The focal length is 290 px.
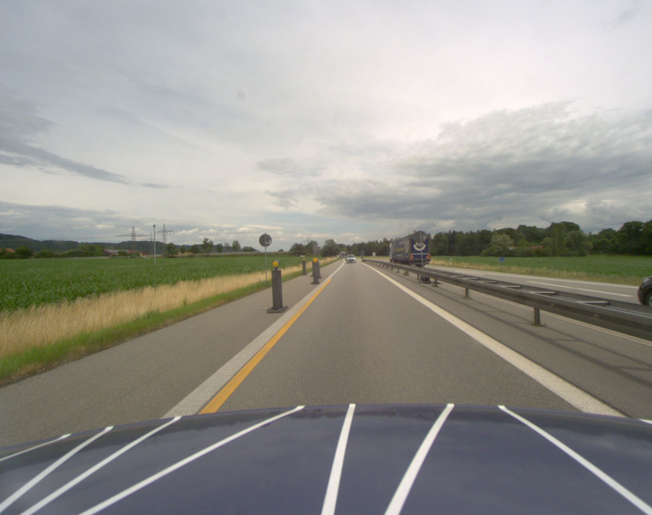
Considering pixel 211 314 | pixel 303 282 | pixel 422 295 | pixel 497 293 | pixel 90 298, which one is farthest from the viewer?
pixel 90 298

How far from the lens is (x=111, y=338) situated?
6.22 m

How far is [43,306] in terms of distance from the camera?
1823cm

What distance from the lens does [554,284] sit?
556 inches

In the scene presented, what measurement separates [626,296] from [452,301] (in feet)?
22.3

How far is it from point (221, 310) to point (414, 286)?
910 cm

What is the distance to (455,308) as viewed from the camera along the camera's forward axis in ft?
28.0

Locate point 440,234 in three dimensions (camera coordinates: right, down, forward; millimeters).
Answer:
(13013, -2586, 31650)

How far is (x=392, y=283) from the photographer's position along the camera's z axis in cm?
1581

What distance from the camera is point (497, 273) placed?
2278 cm

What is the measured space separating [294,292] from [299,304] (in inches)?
146

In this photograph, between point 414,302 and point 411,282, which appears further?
point 411,282

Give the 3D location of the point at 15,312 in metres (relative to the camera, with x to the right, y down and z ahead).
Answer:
(-15.98, 2.85, 16.75)

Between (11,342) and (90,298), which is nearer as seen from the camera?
(11,342)

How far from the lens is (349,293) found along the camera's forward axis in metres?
12.8

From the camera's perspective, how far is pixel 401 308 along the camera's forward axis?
876 cm

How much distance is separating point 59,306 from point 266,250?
10707 millimetres

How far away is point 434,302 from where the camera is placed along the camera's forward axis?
9490mm

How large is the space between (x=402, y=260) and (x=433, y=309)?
104 ft

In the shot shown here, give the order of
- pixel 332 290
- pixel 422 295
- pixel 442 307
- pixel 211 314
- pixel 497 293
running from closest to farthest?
pixel 497 293, pixel 442 307, pixel 211 314, pixel 422 295, pixel 332 290

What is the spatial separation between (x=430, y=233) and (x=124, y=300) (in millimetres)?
27859

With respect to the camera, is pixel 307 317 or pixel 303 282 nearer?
pixel 307 317

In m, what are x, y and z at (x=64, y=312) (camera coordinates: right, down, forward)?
(-12.00, 2.55, 14.75)
